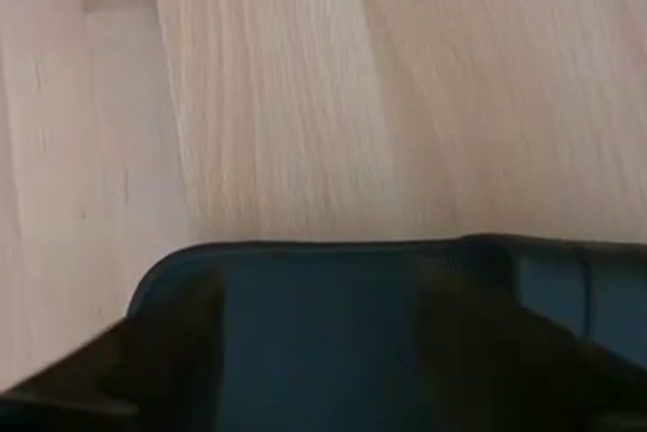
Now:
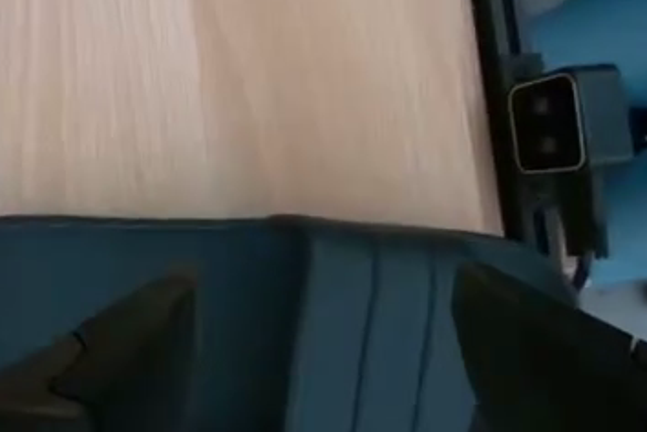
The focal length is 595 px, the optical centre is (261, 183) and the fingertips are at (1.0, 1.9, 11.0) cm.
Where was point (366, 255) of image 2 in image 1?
[577, 276]
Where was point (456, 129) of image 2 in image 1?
out of view
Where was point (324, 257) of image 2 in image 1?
[531, 278]
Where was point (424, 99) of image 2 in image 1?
[625, 107]
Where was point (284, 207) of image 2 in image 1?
[479, 227]
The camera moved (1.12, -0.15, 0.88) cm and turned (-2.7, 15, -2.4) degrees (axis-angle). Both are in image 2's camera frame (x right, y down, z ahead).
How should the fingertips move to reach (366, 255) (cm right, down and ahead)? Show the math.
Match in image 1: (577, 276)
Lens distortion: small, but the parallax is too slight for a reliable depth
Depth: about 18.5 cm
Right of the camera = (x - centre x) * depth / focal length = (366 - 261) * 18.5 / 595 = 3.3 cm
Down from the camera = (y - centre y) * depth / focal length = (255 - 183) * 18.5 / 595 = 2.2 cm
Offset = (right, down, depth) - fingertips = (3.3, 2.2, 18.5) - (1.0, 1.9, 11.0) = (2.3, 0.3, 7.5) cm
Between the fingers? no
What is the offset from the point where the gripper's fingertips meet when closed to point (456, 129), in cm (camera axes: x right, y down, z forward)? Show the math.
Match in image 1: out of view, so can't triangulate
Depth: about 24.7 cm
Right of the camera = (x - centre x) * depth / focal length = (456 - 261) * 24.7 / 595 = 8.1 cm
Down from the camera = (y - centre y) * depth / focal length = (129 - 183) * 24.7 / 595 = -2.2 cm
Offset = (right, down, depth) - fingertips = (8.1, -2.2, 24.7) - (1.0, 1.9, 11.0) = (7.1, -4.1, 13.7) cm
Between the fingers? no
